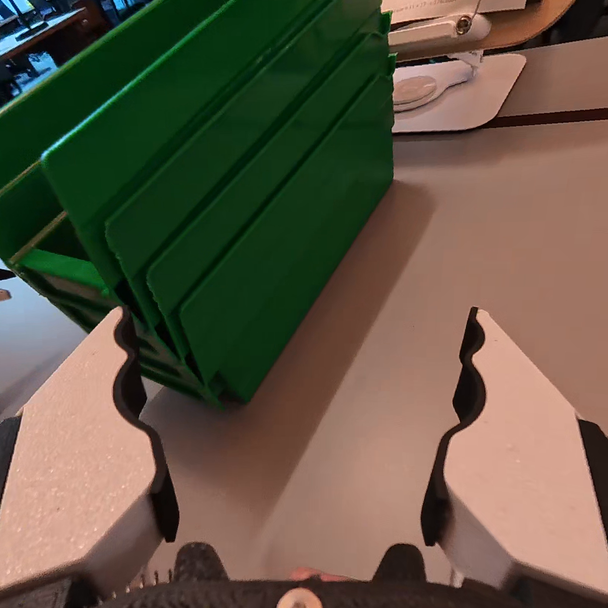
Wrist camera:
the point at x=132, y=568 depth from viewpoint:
0.064 metres
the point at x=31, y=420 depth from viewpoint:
0.079 metres
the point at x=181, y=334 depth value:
0.199 metres
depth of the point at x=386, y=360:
0.261 metres
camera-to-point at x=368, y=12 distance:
0.293 metres
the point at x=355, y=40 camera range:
0.287 metres
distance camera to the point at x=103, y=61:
0.241 metres
